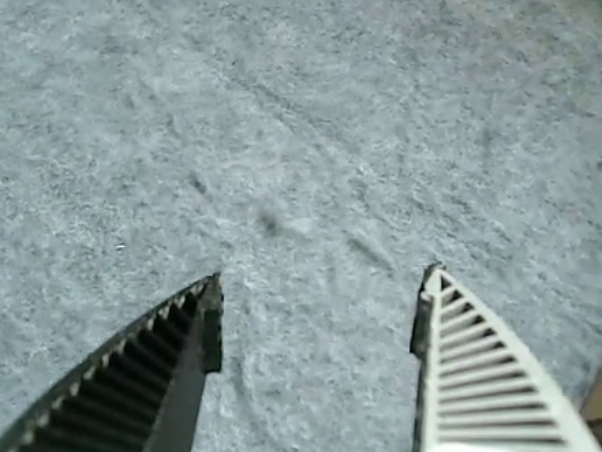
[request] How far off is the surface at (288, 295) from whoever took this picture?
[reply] Around 8 inches.
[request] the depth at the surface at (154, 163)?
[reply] Around 8 inches.
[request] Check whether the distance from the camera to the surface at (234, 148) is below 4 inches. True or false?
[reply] False.
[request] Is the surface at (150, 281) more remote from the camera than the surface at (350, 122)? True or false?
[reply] False.
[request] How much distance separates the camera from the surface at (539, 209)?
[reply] Around 9 inches.
